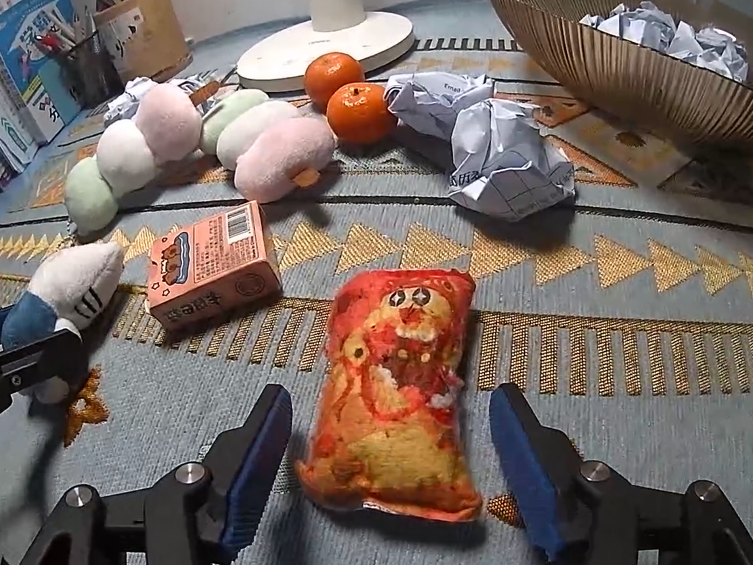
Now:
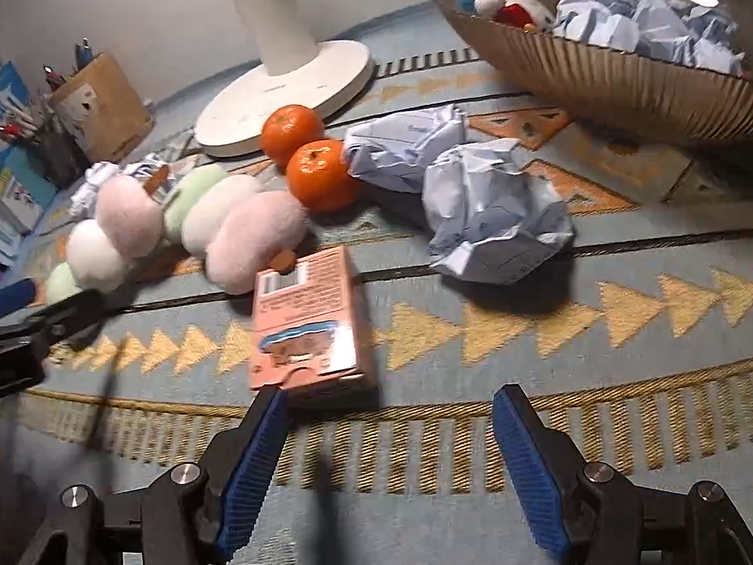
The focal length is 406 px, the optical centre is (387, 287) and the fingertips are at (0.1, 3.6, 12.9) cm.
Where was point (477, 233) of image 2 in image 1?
[495, 170]
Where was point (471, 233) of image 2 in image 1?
[489, 171]
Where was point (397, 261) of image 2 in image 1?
[417, 191]
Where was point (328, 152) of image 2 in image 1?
[369, 91]
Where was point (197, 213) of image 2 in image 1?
[234, 128]
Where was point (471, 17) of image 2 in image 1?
[515, 1]
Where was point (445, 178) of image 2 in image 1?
[474, 121]
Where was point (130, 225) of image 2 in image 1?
[172, 126]
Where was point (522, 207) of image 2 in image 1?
[537, 158]
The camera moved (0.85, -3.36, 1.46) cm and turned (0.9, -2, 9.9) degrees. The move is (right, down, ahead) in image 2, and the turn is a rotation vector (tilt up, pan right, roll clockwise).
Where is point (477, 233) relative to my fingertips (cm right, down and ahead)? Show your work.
Match in image 1: (495, 170)
Lens distortion: too large to triangulate
Estimated depth: about 14.3 cm
Right of the camera = (x - centre x) * depth / focal length = (477 - 387) * 14.3 / 406 = 3.2 cm
Down from the camera = (y - centre y) * depth / focal length = (233 - 287) * 14.3 / 406 = -1.9 cm
From the fingertips = (right, down, depth) - fingertips = (3.2, -1.9, 14.3) - (0.1, 3.6, 12.9) = (3.1, -5.5, 1.4) cm
Is that point where the fingertips would close? no
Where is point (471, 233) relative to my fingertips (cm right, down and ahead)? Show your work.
Match in image 1: (489, 171)
Lens distortion: too large to triangulate
Estimated depth: about 14.4 cm
Right of the camera = (x - centre x) * depth / focal length = (471 - 387) * 14.4 / 406 = 3.0 cm
Down from the camera = (y - centre y) * depth / focal length = (233 - 287) * 14.4 / 406 = -1.9 cm
From the fingertips = (right, down, depth) - fingertips = (3.0, -1.9, 14.4) - (0.1, 3.6, 12.9) = (2.9, -5.5, 1.5) cm
Is that point where the fingertips would close? no
